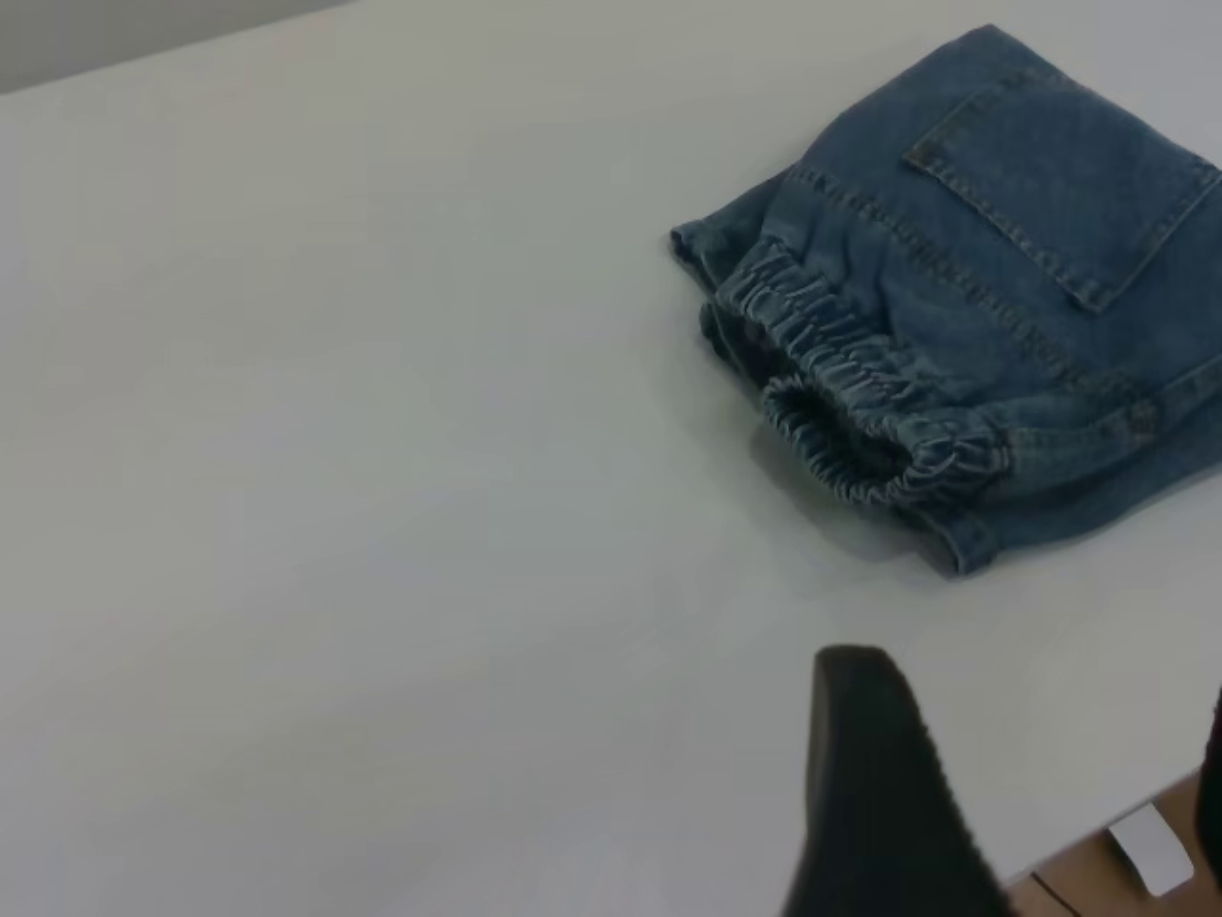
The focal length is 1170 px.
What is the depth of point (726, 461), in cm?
53.6
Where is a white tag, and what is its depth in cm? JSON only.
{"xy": [1152, 851], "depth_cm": 101.5}
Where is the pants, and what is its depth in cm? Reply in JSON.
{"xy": [995, 285], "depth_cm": 53.8}
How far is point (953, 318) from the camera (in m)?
0.524
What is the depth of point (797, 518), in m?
0.521
